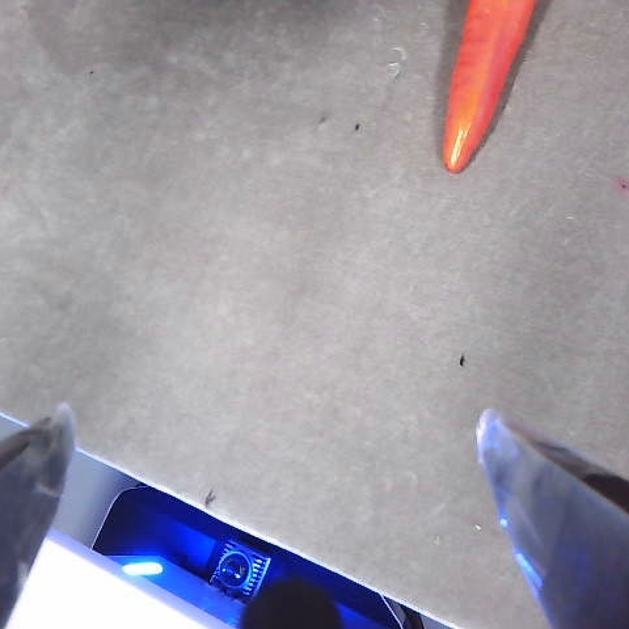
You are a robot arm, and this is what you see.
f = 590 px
Forward distance along the gripper's pointing direction, fingertips to the carrot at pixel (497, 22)? In cm, please. No need to be exact. Leave out the unit. 26
left or right for the carrot right
